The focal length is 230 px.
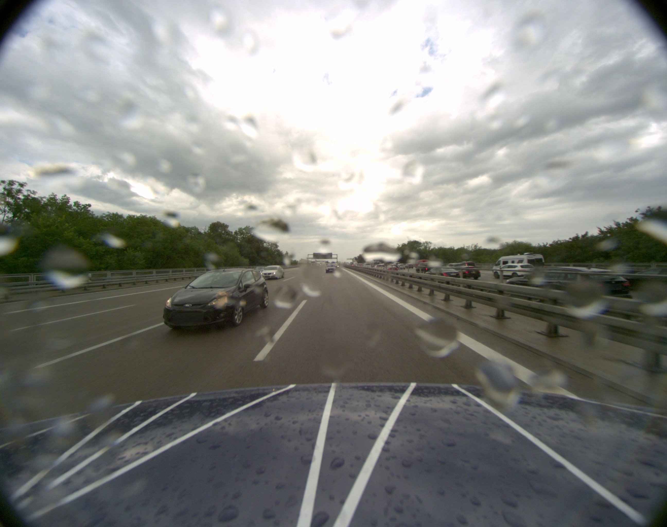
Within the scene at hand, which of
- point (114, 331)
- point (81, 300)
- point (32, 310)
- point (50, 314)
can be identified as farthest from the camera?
point (81, 300)

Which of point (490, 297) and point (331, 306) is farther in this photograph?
point (490, 297)

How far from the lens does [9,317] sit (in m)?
8.64

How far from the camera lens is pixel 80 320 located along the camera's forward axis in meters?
7.79

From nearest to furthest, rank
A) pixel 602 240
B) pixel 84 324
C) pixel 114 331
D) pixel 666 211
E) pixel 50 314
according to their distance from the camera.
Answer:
pixel 114 331
pixel 84 324
pixel 50 314
pixel 666 211
pixel 602 240

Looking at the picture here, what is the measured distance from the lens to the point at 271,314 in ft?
25.8

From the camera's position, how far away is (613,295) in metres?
8.61

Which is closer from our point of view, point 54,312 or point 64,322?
point 64,322

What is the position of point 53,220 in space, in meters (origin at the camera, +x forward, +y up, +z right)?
(21.07, 4.11, -25.26)

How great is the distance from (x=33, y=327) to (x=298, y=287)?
451 inches

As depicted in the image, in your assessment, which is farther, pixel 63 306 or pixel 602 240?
pixel 602 240

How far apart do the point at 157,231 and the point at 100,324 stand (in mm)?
29129

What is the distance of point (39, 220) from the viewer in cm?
2033

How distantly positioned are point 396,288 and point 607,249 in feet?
159

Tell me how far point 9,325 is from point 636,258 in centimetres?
5446

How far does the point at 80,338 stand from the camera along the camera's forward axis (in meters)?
5.75

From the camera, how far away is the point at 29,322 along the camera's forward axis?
7683 millimetres

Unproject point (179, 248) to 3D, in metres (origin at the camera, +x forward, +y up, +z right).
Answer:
(32.67, 2.45, -21.63)

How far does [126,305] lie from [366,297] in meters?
10.9

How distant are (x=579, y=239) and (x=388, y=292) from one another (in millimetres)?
50204

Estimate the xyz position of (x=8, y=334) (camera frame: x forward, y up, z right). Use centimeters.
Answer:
(633, -184, -881)

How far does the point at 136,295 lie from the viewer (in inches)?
576

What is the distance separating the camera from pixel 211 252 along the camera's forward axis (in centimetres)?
3851
